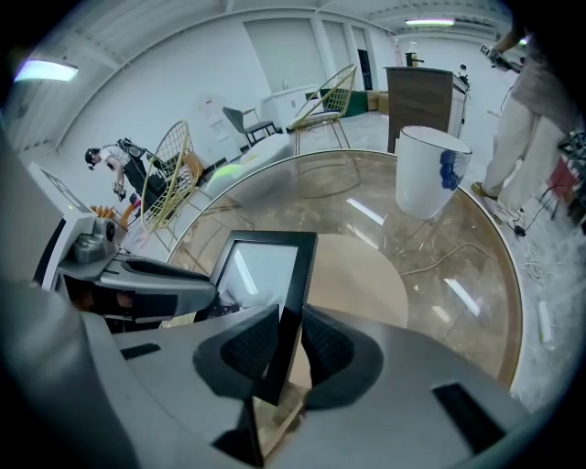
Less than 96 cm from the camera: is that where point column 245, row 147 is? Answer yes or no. no
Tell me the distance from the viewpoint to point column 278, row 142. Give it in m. 0.919 m
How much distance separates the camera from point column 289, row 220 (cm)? 42.5 cm
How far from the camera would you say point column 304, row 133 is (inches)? 78.0 in
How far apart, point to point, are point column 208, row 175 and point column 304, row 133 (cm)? 178.9 cm
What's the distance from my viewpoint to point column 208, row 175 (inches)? 80.3 in
